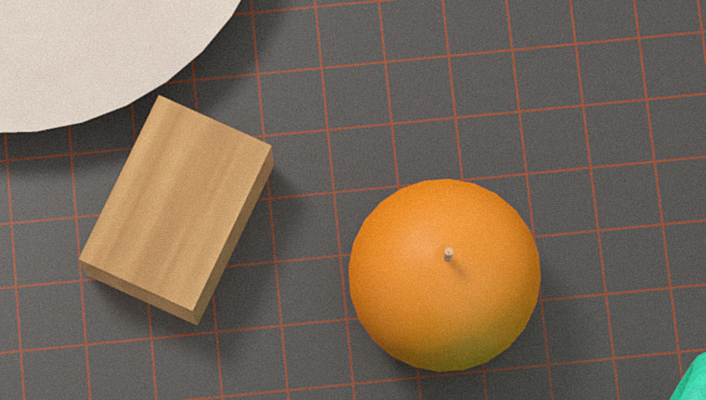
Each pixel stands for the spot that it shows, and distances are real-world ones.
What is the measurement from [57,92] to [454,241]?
14.4 centimetres

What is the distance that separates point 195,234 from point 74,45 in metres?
0.08

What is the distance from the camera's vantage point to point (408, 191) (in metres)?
0.80

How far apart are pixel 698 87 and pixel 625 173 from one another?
0.04 m

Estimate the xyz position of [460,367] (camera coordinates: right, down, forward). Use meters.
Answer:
(0.033, 0.052, 0.804)

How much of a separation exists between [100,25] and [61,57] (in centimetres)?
1.7

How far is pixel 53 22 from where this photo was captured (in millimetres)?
853

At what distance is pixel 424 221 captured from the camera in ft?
2.59

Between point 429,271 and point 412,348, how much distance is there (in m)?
0.03

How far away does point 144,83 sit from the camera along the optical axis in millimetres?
831

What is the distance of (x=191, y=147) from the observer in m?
0.82

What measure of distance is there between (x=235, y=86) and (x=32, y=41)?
6.8 cm

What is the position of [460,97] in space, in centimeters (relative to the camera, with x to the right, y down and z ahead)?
(3.5, -3.4, 85.2)

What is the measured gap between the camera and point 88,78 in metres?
0.84

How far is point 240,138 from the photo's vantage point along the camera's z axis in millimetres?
821

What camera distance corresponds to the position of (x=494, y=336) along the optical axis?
0.79 metres

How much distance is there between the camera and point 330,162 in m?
0.85

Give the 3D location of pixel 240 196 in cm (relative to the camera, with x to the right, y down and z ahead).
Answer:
(-3.6, -0.1, 81.7)
